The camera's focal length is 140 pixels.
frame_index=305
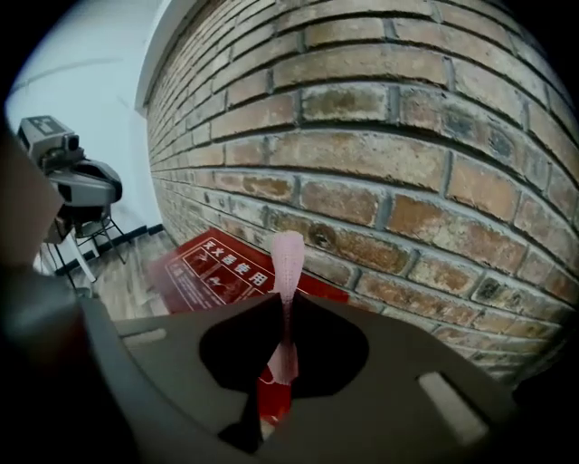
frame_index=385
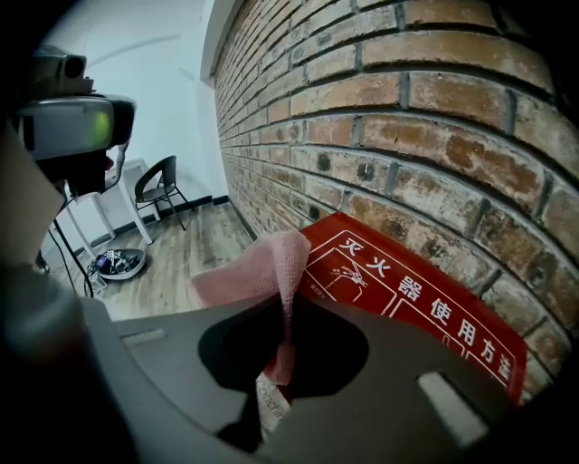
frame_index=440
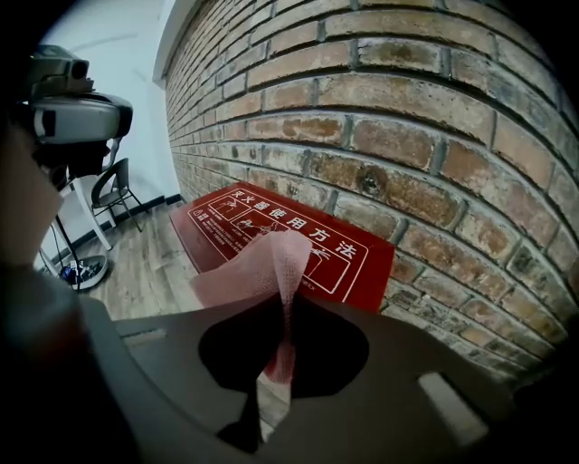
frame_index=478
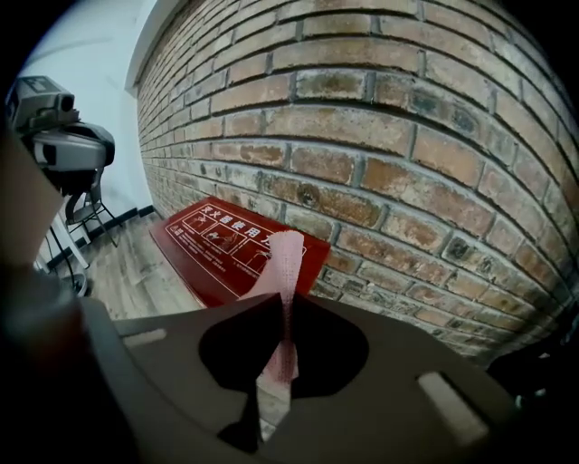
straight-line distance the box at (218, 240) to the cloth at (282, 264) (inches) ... 6.9
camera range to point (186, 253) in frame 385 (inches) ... 34.9
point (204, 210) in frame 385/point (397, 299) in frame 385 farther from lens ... point (204, 210) in frame 385
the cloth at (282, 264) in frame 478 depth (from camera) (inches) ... 4.0
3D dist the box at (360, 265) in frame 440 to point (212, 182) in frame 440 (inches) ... 25.1
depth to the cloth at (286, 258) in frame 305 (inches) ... 4.0
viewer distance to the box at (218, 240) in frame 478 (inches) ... 9.0
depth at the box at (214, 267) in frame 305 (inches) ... 9.1
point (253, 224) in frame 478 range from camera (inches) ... 10.6
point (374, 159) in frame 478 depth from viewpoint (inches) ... 6.4
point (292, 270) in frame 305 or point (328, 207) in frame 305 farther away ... point (328, 207) in frame 305
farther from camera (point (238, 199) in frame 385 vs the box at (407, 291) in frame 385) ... point (238, 199) in frame 385
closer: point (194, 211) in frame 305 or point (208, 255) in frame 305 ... point (208, 255) in frame 305
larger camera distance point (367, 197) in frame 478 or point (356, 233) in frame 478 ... point (356, 233) in frame 478
